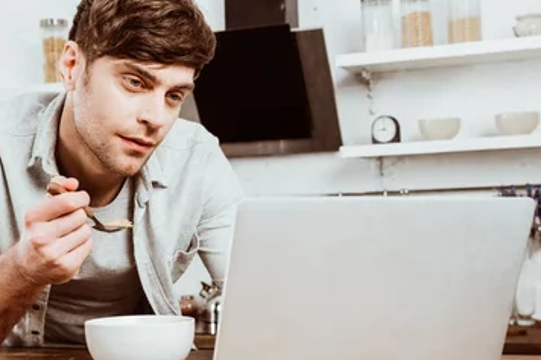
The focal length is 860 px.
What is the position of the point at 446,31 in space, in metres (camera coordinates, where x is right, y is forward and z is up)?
(0.67, 3.30, 0.57)

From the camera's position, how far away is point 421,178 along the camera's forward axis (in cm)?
328

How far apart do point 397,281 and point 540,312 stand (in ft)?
7.89

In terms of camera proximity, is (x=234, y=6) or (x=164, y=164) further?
(x=234, y=6)

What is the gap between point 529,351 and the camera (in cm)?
259

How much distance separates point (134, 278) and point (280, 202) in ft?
3.41

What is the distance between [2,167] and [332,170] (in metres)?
1.87

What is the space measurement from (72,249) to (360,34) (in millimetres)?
2422

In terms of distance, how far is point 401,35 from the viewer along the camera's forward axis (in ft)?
10.3

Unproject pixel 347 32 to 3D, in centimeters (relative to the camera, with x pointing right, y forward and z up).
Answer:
(31, 343, 59)

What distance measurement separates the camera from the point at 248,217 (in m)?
0.76

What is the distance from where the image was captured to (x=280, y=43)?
10.5 ft

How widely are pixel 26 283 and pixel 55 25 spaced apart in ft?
7.86

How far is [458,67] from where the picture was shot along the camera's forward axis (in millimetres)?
3266

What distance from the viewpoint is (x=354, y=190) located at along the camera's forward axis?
336 cm

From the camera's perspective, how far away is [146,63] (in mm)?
1555

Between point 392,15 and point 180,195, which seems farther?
point 392,15

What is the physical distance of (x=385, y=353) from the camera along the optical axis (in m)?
0.90

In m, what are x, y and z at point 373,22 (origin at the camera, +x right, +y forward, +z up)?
(0.37, 3.15, 0.58)

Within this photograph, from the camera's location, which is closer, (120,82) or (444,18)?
(120,82)

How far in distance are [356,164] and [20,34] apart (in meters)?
1.65
